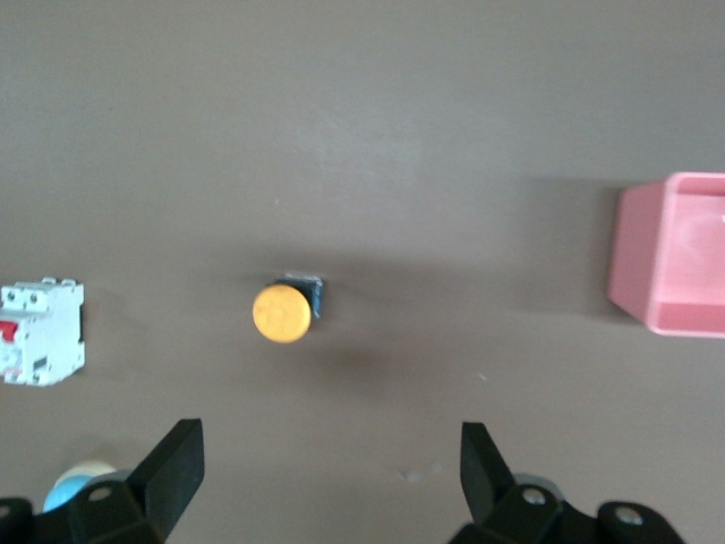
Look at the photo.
Operator: Could you tell me how far to the left or right the pink box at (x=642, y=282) is from the fingers? Tell me briefly.
Robot: Best guess: 21.1 centimeters right.
Operator: camera to the red button at (x=8, y=328) distance pls
Tell me briefly.
Robot: I'd say 31.4 centimeters.
Operator: Distance of the yellow button at (x=283, y=314) from the gripper fingertips? Tell me briefly.
Robot: Looks like 14.3 centimeters.
Operator: What move in the plane normal to the approach direction makes the tool tip face the red button at (x=8, y=328) head-on? Tell me briefly.
Robot: I'd say 24.6 centimeters left and 0.3 centimeters up.
Operator: Range to the pink box? Tell me briefly.
Robot: Somewhere near 31.2 centimeters.
